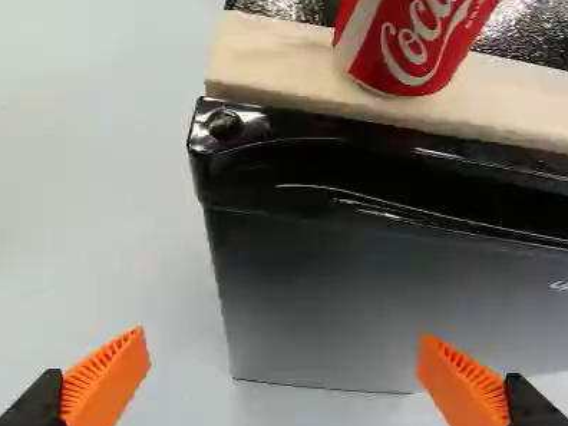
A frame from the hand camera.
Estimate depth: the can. Approx. 141 mm
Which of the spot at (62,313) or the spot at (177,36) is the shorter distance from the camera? The spot at (62,313)
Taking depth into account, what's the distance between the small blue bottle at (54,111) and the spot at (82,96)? I can't spot any small blue bottle.
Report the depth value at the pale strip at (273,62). Approx. 179 mm
